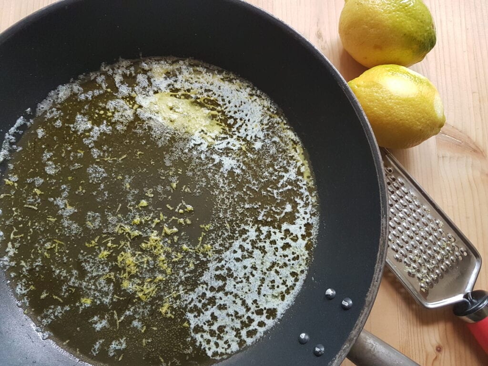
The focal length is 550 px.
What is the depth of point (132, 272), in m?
0.445
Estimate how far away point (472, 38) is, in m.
0.477
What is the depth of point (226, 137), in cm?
46.1
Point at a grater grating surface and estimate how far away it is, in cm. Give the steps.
Location: (425, 243)
Endpoints: (381, 150), (454, 301)
Size in the image = sqrt((454 - 381)**2 + (301 - 150)**2) = 168 px
Actual size ~ 13.5 cm
Distance = focal length * actual size / size in the image = 550 * 13.5 / 168 = 44.2 cm
